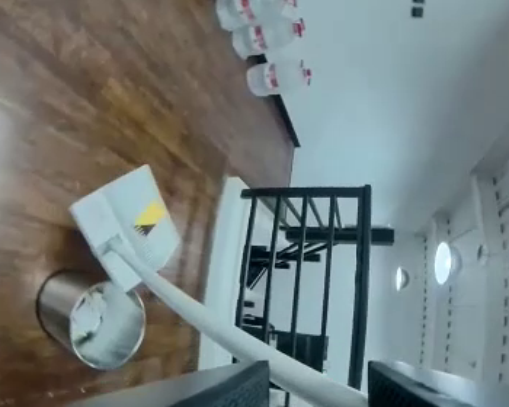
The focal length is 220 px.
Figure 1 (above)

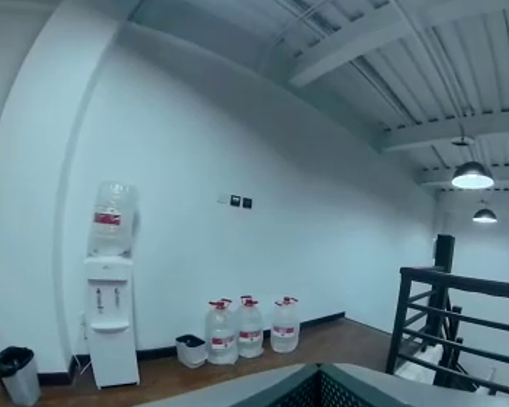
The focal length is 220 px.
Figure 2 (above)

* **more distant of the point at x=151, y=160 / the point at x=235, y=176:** The point at x=235, y=176
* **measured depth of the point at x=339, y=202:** 2.60 metres
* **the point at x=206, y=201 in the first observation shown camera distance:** 1.38 metres
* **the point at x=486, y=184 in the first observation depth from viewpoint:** 1.95 metres
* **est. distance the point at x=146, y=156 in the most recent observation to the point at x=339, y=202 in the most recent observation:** 2.09 metres
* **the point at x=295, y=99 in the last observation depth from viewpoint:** 2.31 metres
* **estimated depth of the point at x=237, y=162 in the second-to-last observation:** 1.71 metres
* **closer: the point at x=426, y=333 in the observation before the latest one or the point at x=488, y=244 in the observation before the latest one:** The point at x=488, y=244 in the observation before the latest one
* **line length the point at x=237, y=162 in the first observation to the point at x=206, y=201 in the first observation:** 0.47 metres
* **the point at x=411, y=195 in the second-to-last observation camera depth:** 3.18 metres
